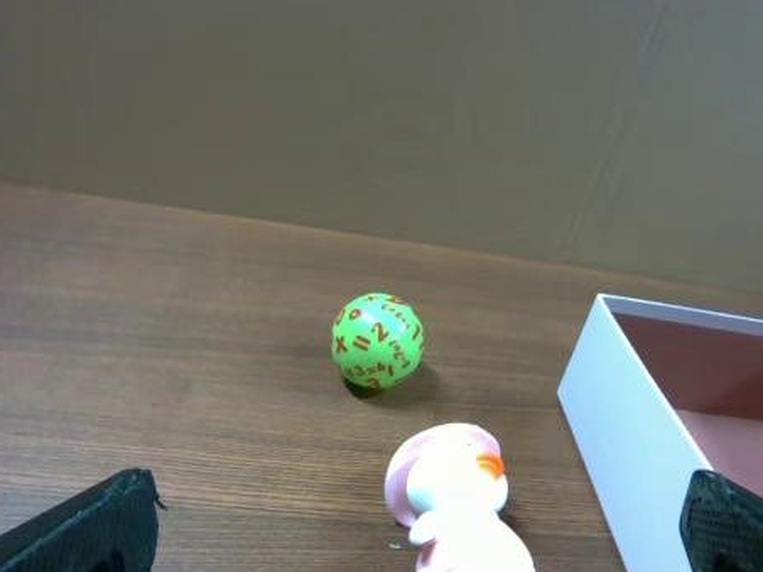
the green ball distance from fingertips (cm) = 25.9
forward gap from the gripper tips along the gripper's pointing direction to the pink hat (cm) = 16.5
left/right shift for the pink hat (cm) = 1.9 to the right
